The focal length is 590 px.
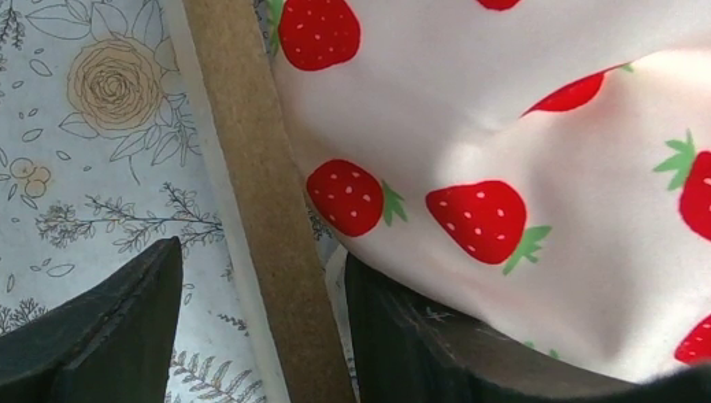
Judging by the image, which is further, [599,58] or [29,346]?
[599,58]

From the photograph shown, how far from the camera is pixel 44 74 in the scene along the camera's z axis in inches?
8.87

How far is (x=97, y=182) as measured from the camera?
0.23 metres

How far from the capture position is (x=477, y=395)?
64mm

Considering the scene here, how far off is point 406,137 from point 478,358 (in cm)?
4.8

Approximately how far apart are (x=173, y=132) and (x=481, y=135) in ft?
0.54

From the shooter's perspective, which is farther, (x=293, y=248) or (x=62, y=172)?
(x=62, y=172)

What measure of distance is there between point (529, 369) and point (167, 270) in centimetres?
8.2

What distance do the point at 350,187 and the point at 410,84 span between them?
26 millimetres

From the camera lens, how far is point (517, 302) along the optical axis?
0.383 feet

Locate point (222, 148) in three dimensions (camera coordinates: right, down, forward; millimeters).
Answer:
(-26, -10, 111)

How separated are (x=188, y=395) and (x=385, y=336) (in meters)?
0.18

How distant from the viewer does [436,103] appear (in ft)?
0.37

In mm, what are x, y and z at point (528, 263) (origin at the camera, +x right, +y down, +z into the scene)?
(32, 12, 116)

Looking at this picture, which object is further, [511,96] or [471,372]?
[511,96]

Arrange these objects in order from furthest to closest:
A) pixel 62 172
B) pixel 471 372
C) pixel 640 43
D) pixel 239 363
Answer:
pixel 239 363 → pixel 62 172 → pixel 640 43 → pixel 471 372

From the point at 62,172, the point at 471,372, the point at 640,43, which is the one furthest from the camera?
the point at 62,172

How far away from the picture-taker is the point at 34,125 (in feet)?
0.74

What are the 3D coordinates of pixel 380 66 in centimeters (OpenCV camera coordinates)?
(0.4, -2.6, 11.5)

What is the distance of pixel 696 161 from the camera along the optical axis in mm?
112

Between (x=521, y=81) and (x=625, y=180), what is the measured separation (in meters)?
0.03

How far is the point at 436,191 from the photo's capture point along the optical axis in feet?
0.38

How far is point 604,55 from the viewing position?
10.2cm
